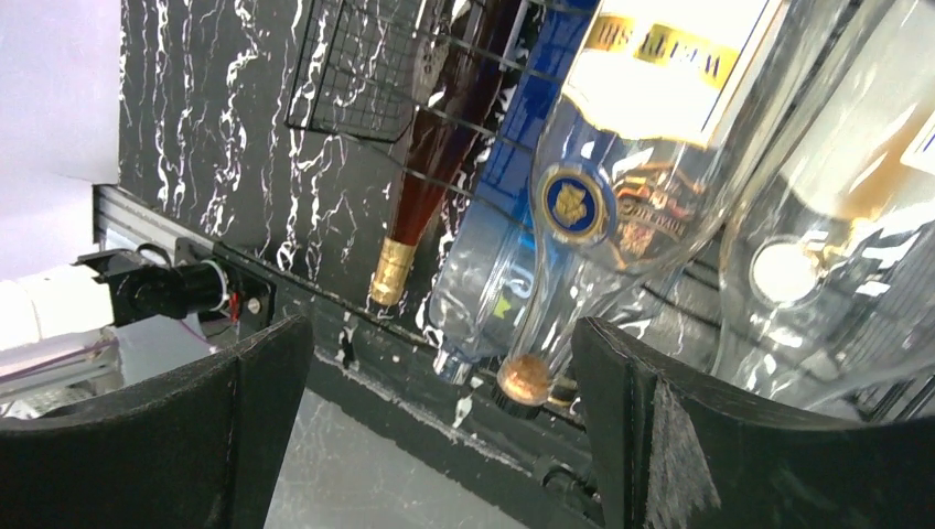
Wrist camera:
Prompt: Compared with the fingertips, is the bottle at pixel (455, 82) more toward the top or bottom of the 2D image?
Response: top

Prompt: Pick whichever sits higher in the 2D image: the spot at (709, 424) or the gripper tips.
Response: the gripper tips

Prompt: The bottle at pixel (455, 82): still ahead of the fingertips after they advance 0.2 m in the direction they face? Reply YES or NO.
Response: YES

